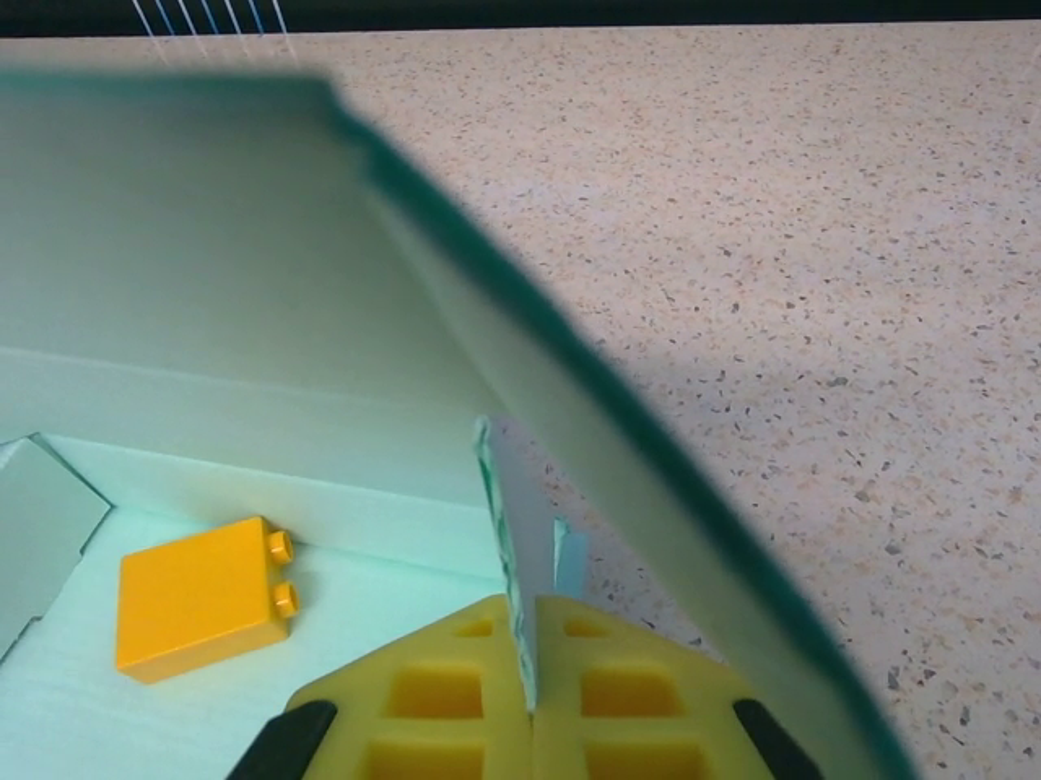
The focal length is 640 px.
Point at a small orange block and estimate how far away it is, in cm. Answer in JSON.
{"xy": [207, 597], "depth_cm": 16.6}
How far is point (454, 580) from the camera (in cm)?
18.1
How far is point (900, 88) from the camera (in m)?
0.329
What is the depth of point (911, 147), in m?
0.296
